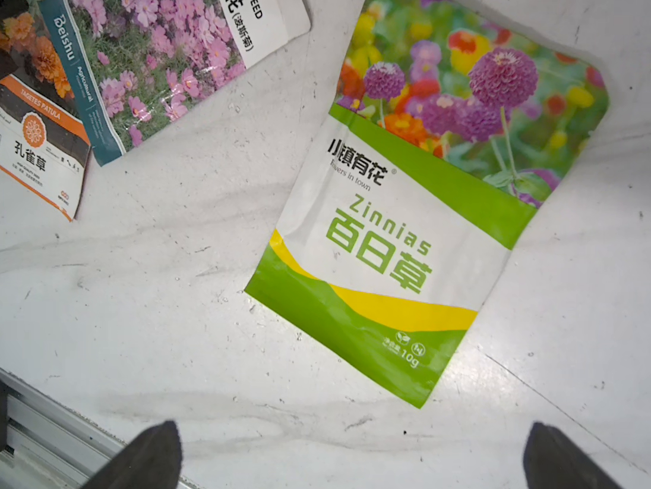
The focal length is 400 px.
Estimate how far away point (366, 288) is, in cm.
22.5
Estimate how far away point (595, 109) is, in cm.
17.4
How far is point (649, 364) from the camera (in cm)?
18.6
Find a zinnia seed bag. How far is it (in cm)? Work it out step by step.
Location: (467, 112)
Opposite edges: (341, 356), (498, 26)
Size in the image = sqrt((498 - 341)^2 + (356 - 26)^2) = 365 px
Real size ≈ 18.3 cm
Distance = focal length * real size / size in the image = 400 * 18.3 / 365 = 20.1 cm
